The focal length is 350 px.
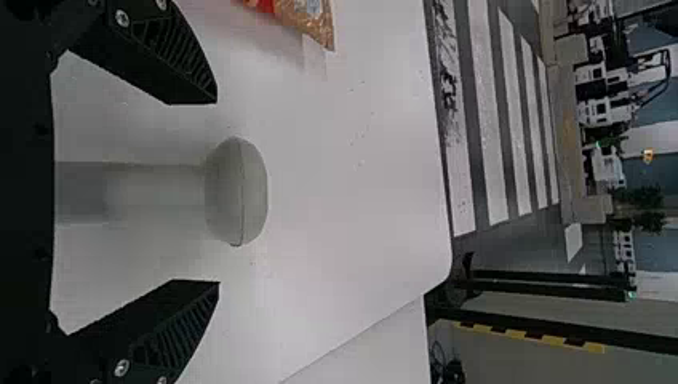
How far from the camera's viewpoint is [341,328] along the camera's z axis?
0.348 metres

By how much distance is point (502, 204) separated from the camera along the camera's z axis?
3244 millimetres

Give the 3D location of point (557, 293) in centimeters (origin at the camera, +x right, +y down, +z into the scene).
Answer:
(112.9, 54.7, 182.8)

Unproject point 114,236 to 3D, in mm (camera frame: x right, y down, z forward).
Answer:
(-138, 27, 206)

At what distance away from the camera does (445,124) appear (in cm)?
240.5

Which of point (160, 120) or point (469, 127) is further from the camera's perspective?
point (469, 127)

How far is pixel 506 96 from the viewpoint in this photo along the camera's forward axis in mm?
3648

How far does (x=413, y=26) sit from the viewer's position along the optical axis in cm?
52.5

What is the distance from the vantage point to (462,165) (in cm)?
259.6

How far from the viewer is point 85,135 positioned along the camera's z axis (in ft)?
0.657

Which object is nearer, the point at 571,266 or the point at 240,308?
the point at 240,308

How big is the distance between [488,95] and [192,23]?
3.372 m

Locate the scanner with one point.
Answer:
[240,192]

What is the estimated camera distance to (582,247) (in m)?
7.108

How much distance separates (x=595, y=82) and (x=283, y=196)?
363.65 inches

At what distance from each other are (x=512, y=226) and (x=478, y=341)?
1.662 m

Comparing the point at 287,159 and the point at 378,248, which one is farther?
the point at 378,248

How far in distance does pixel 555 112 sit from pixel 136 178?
6.864 metres
